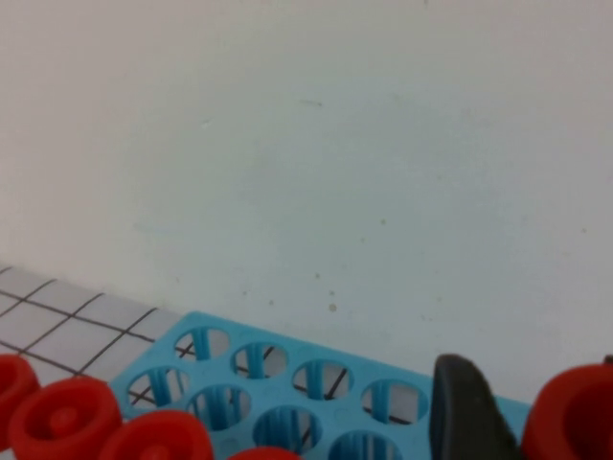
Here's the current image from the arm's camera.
The distance from the camera to the spot at <407, 160> is 23.5 centimeters.
The depth at the spot at <540, 191> is 21.6 centimeters.
Of the spot at <591, 106> and the spot at <163, 84>, the one in front from the camera's view is the spot at <591, 106>.
